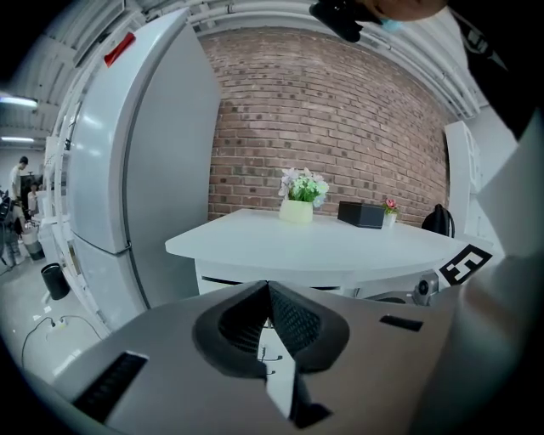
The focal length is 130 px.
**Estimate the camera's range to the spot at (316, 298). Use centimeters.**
Relative to the camera, the spot at (316, 298) sits at a depth of 6.6 centimeters.

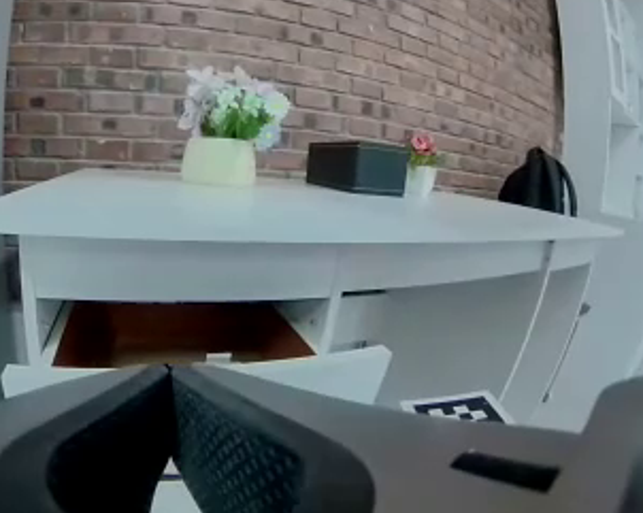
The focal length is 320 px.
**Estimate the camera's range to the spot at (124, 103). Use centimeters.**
Relative to the camera, the spot at (124, 103) sits at a depth of 60.6 centimeters.

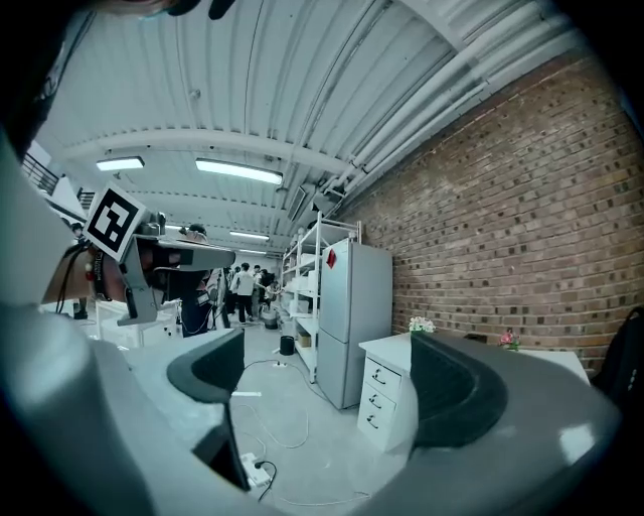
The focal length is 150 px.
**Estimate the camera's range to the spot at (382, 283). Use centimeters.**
Relative to the camera, the spot at (382, 283) sits at a depth of 134.5 centimeters.

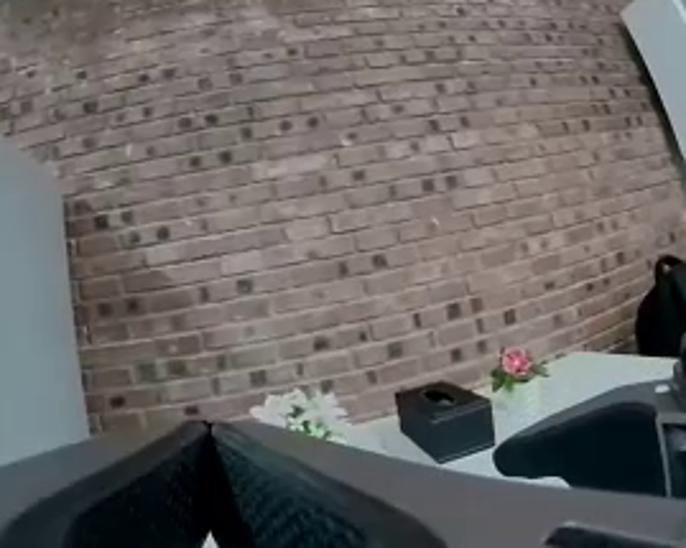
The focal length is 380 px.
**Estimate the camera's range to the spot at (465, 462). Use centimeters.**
Relative to the camera, the spot at (465, 462) sits at a depth of 71.6 centimeters.

